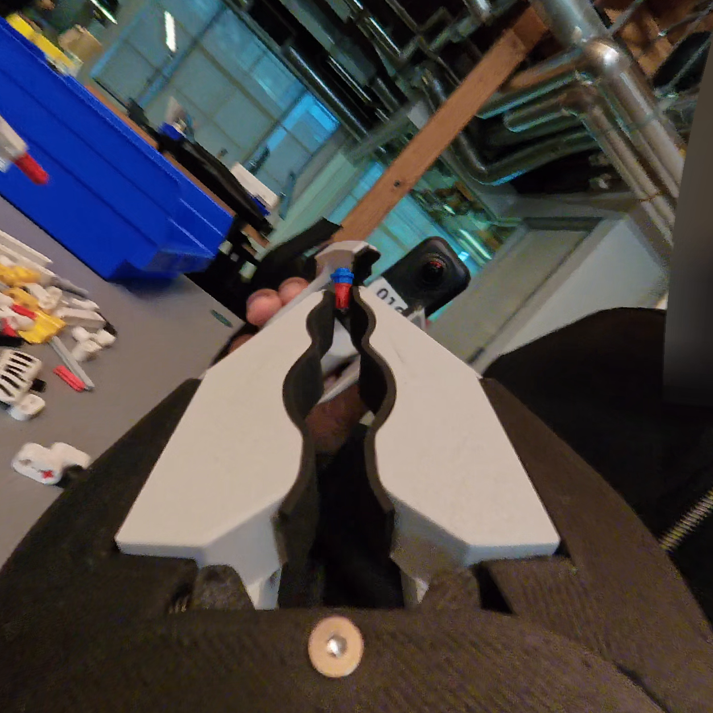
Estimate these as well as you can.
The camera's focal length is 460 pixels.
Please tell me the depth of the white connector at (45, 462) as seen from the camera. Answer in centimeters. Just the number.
16.1
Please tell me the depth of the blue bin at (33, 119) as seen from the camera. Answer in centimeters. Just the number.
33.2
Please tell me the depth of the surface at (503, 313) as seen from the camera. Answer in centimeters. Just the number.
357.3
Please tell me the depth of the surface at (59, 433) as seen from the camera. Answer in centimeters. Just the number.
18.9
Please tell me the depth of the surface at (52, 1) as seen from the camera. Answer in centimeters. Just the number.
387.6
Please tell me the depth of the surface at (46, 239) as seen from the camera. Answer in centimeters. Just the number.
34.8
